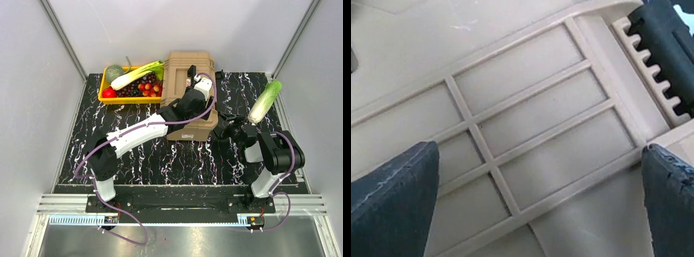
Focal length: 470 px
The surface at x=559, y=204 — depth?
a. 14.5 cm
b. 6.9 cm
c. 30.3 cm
a
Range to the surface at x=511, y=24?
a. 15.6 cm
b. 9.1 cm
a
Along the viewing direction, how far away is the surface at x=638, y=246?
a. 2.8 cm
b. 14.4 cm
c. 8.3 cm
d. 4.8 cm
b
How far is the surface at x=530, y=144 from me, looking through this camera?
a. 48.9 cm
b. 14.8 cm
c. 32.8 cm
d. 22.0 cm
b
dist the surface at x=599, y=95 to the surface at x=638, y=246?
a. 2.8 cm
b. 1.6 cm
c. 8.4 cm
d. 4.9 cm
d
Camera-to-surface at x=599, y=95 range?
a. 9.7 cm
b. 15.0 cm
b
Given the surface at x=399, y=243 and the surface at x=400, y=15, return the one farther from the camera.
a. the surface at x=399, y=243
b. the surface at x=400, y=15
b
